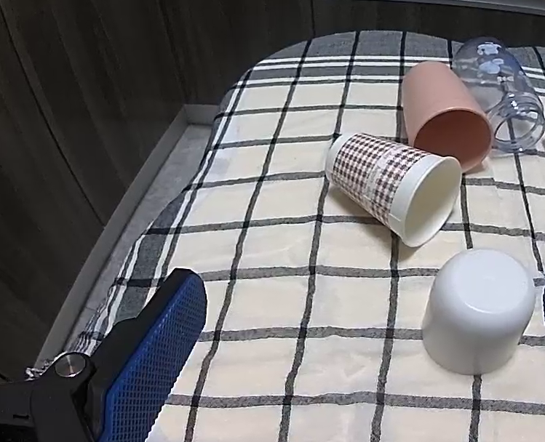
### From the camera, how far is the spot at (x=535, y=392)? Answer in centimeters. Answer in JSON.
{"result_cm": 24.4}

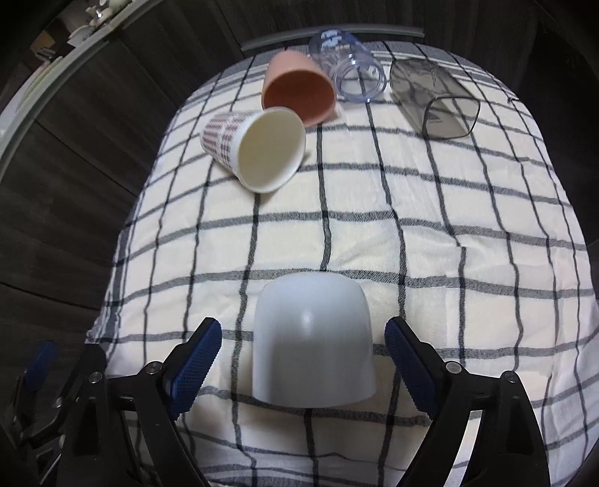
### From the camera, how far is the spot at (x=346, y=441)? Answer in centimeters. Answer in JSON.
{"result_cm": 13.0}

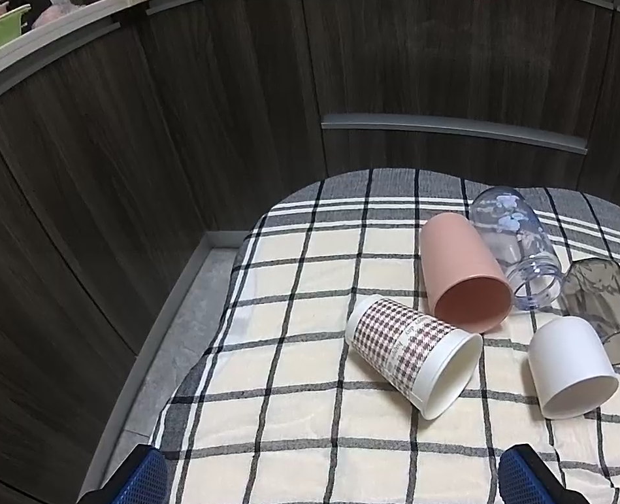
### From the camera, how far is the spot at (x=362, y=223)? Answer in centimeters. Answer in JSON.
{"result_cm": 48.2}

